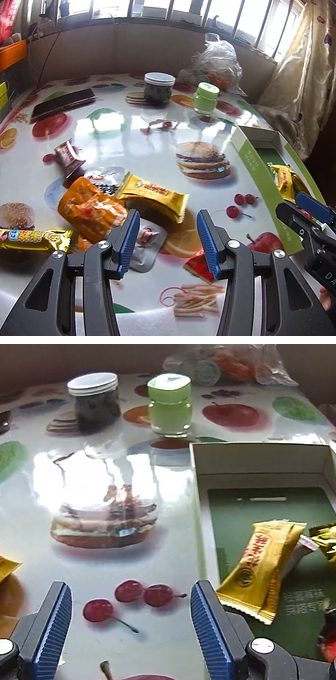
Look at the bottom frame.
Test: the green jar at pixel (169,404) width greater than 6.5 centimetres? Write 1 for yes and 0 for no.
0
